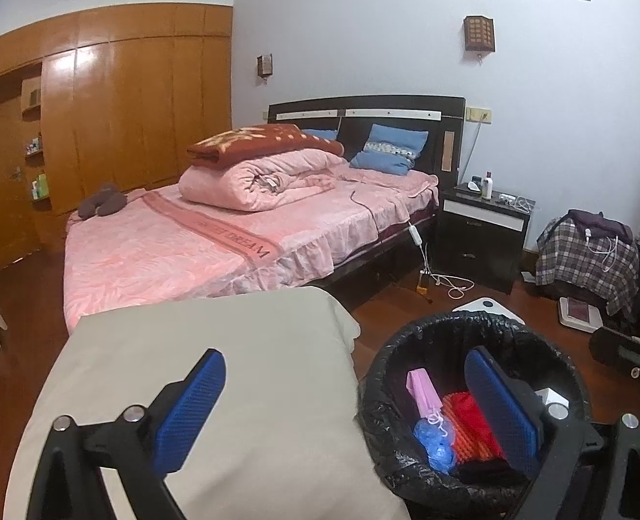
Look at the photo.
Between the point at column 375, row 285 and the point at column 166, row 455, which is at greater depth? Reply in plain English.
Looks like the point at column 375, row 285.
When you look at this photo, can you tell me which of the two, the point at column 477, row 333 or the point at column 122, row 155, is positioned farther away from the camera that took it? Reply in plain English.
The point at column 122, row 155, it's more distant.
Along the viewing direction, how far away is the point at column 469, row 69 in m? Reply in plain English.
The depth is 1.40 m.
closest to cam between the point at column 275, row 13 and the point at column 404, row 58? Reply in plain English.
Should be the point at column 404, row 58.
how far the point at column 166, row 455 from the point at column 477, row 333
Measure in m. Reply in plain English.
They're about 0.50 m apart.
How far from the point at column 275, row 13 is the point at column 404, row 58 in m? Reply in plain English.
About 1.66 m, straight-line.
